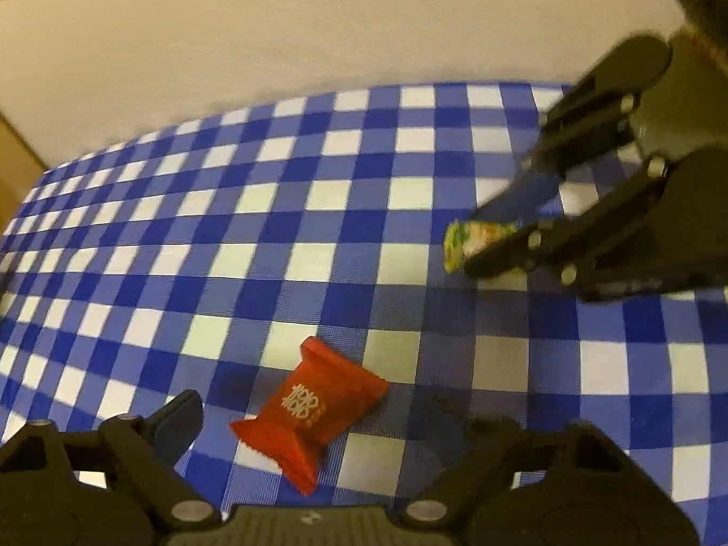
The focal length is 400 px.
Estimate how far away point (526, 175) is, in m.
0.166
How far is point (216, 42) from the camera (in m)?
0.304
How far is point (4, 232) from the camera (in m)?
0.431
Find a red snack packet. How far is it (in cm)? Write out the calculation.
Pixel: (327, 391)
Opposite edges: (271, 457), (353, 363)
Span in pixels = √((353 - 271)² + (457 - 363)²) = 125 px
Actual span ≈ 5.8 cm
Depth = focal length × actual span / span in pixels = 400 × 5.8 / 125 = 18.6 cm
